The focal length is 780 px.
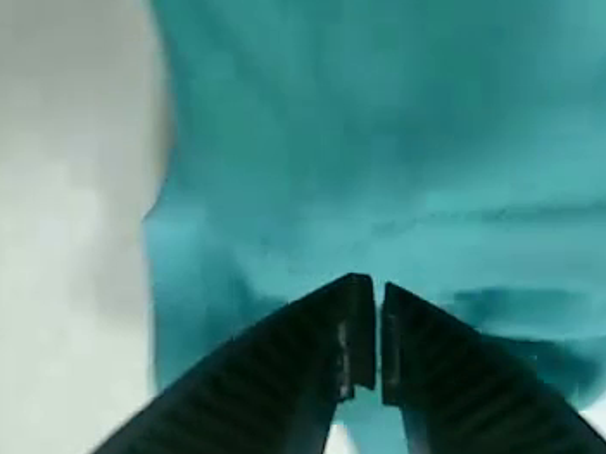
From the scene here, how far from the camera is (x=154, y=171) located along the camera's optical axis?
0.19 meters

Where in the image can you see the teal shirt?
(501, 35)

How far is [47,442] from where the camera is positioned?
0.711ft

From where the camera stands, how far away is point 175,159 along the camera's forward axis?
0.575ft

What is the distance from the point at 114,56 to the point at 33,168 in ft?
0.11

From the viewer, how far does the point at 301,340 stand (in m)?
0.12

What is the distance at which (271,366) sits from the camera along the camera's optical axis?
0.11m

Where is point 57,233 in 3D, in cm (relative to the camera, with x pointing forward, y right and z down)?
(19.4, -5.7, 0.1)

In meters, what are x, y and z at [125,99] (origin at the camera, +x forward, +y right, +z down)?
(0.180, -0.039, -0.029)

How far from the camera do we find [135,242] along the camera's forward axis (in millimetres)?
194

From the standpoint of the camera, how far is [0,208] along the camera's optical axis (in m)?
0.19

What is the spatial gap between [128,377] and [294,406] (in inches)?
4.52

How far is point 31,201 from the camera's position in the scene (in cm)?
19.1
